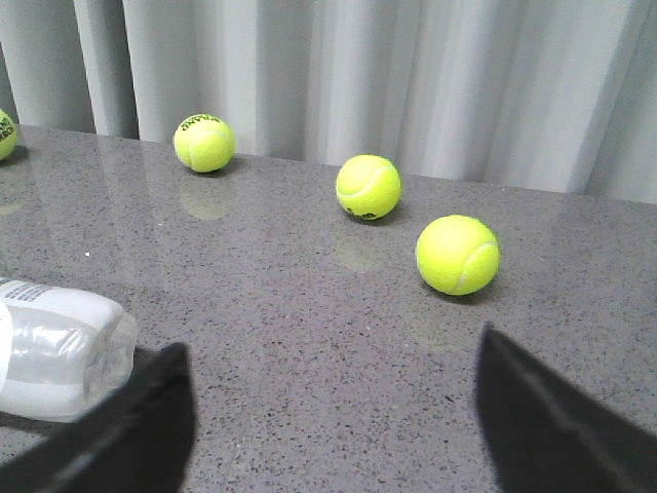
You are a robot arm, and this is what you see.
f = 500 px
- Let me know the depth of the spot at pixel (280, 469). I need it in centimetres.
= 28.2
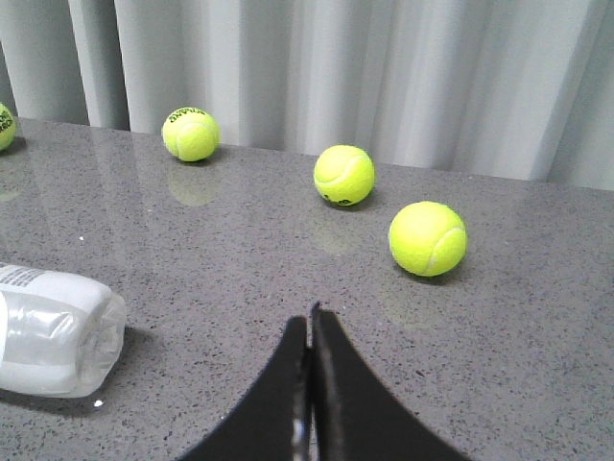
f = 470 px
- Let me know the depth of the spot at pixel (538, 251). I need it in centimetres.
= 47.7
